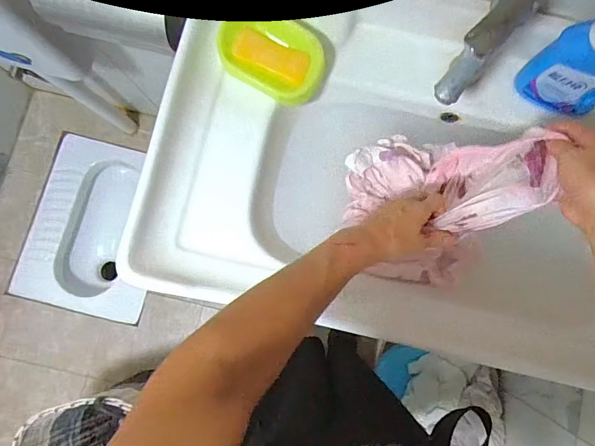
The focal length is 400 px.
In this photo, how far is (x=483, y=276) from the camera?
1.969ft

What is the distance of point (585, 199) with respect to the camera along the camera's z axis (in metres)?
0.35

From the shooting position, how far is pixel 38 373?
143.5 centimetres

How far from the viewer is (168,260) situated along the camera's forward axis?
1.841ft

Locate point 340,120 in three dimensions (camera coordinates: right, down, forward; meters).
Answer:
(0.072, -0.169, 0.651)

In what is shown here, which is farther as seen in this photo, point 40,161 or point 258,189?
point 40,161

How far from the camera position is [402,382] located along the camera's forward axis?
3.745 feet

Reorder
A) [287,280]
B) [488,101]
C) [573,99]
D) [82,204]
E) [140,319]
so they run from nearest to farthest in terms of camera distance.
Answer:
[287,280], [573,99], [488,101], [140,319], [82,204]

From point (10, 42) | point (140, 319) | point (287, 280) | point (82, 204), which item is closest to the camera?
point (287, 280)

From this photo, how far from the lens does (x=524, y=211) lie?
1.334 ft

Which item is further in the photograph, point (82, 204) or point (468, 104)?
point (82, 204)

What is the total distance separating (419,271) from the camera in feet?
1.95

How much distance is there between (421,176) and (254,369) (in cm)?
39.4

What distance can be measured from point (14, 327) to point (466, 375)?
58.71 inches

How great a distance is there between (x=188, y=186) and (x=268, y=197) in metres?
0.12

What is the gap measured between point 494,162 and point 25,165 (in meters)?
1.57

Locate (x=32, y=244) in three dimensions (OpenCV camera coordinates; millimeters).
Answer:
(-920, 76, 1494)

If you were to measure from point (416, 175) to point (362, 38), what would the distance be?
0.717 feet

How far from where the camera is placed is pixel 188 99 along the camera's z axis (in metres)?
0.58

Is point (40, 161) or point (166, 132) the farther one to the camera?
point (40, 161)

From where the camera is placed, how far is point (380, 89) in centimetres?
61.5

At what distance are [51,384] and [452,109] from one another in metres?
1.53

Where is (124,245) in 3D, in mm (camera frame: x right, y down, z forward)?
(-218, 29, 532)
